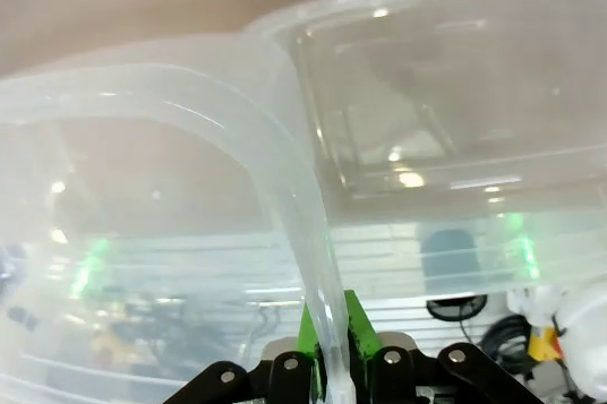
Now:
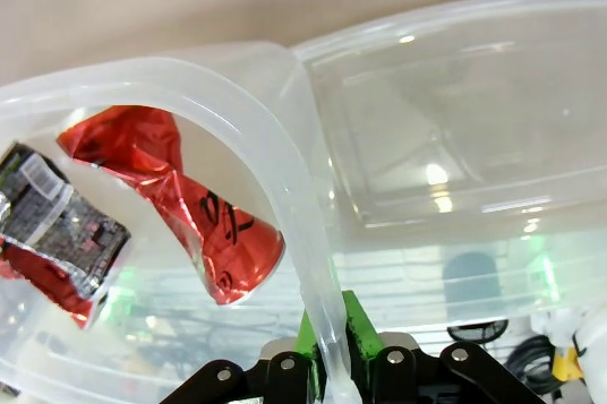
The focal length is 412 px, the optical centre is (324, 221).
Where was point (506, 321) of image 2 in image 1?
[485, 298]
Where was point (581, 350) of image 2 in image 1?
[561, 330]
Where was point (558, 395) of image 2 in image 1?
[530, 376]
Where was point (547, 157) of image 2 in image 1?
[534, 135]
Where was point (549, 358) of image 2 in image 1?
[525, 337]
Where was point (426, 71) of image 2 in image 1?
[416, 44]
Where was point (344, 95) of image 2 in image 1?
[332, 65]
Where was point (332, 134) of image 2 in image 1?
[318, 104]
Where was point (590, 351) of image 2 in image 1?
[570, 331]
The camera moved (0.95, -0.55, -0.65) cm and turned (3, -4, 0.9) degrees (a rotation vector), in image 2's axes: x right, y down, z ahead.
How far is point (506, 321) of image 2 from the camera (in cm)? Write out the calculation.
Match in image 1: (485, 298)
Lens distortion: too large to triangulate
Depth ≈ 49.7 cm
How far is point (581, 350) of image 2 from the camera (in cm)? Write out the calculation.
Match in image 1: (561, 330)
Lens distortion: too large to triangulate
Depth ≈ 38.4 cm
